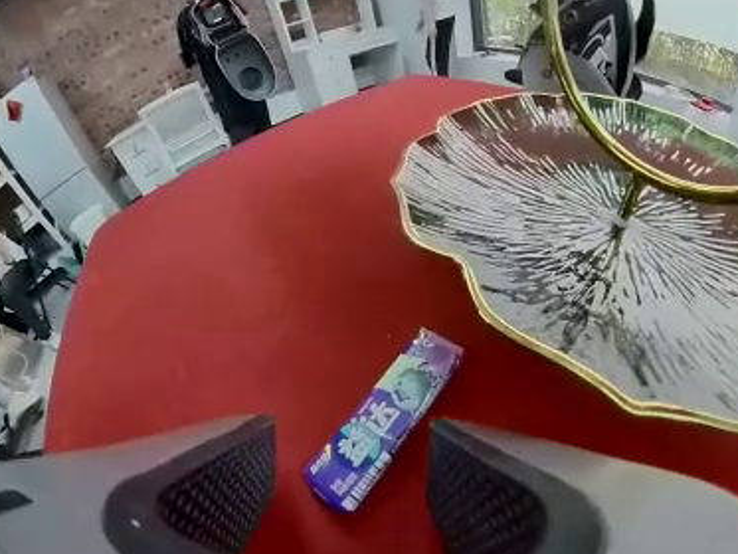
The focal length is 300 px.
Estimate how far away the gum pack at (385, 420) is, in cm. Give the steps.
True size ≈ 2.1 cm
Edge pixels: (362, 403), (407, 436)
Size in pixels = √((407 − 362)² + (436 − 403)²) = 56 px
Distance from the camera = focal length × true size ÷ size in pixels = 300 × 2.1 ÷ 56 = 11.2 cm
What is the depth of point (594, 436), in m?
0.09
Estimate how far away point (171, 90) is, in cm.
235.1
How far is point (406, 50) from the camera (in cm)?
278.7
